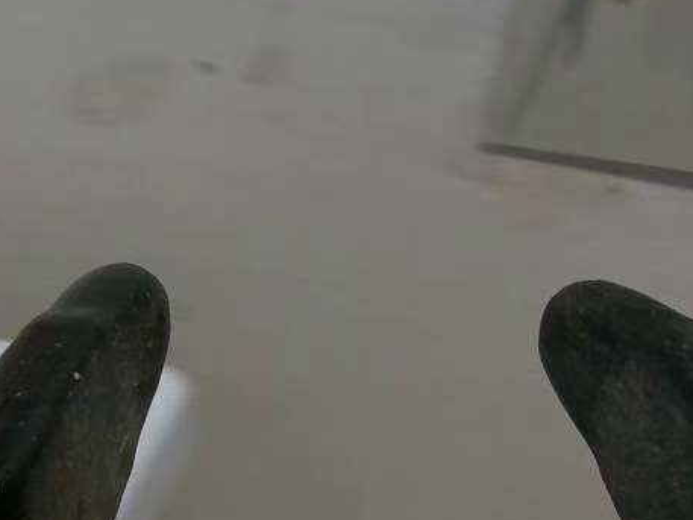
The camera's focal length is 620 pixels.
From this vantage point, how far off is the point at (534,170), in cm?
42.6 centimeters.
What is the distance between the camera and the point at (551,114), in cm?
41.1 centimeters.
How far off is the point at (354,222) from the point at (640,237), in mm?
200 millimeters.
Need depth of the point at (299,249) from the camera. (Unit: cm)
45.5 centimeters.
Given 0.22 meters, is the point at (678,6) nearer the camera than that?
No.
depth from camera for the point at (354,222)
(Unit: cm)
44.5 centimeters.
